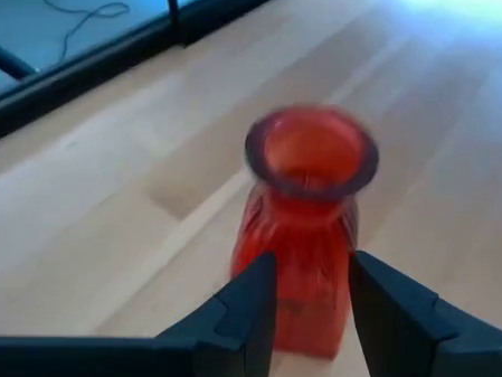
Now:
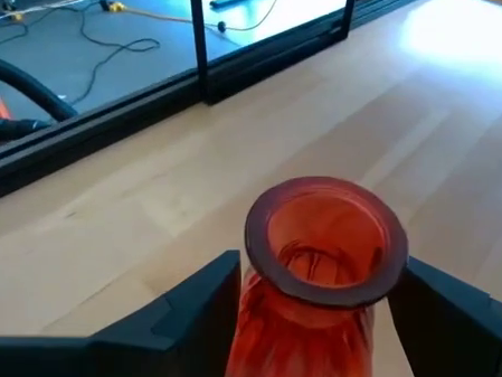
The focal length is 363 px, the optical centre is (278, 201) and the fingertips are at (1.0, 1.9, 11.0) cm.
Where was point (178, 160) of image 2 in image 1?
[158, 96]
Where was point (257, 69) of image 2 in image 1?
[226, 10]
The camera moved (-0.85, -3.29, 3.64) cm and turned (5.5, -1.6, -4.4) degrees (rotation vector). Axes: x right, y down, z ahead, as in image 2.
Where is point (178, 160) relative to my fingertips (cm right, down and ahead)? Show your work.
Same point in image 1: (158, 96)
Lens distortion: small
With the camera's turn undone = (158, 96) rotated by (-5.5, 1.6, 4.4) degrees = (179, 125)
Parallax in y = 125 - 160 = -35 px
Pixels from centre = 125 - 201 = -76 px
Depth = (focal length * move down - pixels from centre * move ahead) / parallax = (363 * (-3.29) - (-76) * 3.64) / (-35) = (-1194.27 - (-276.64)) / (-35) = -917.63 / (-35) = 26.2 cm
Right of the camera = (x - centre x) * depth / focal length = (178 - 278) * 26.2 / 363 = -7.2 cm
Down from the camera = (y - centre y) * depth / focal length = (160 - 201) * 26.2 / 363 = -3.0 cm
From the fingertips = (right, down, depth) - fingertips = (-7.2, -3.0, 26.2) - (1.0, 1.9, 11.0) = (-8.2, -4.9, 15.2) cm
Between the fingers? no
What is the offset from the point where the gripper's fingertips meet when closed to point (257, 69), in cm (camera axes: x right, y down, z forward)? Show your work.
Same point in image 1: (226, 10)
Lens distortion: small, but the parallax is too slight for a reliable depth
Depth ≈ 33.0 cm
Right of the camera = (x - centre x) * depth / focal length = (257 - 278) * 33.0 / 363 = -1.9 cm
Down from the camera = (y - centre y) * depth / focal length = (69 - 201) * 33.0 / 363 = -12.0 cm
From the fingertips = (right, down, depth) - fingertips = (-1.9, -12.0, 33.0) - (1.0, 1.9, 11.0) = (-2.9, -13.9, 22.0) cm
Between the fingers? no
